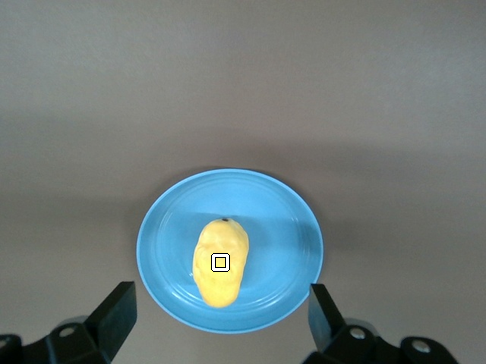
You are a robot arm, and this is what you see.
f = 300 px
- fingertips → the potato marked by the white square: 4 inches
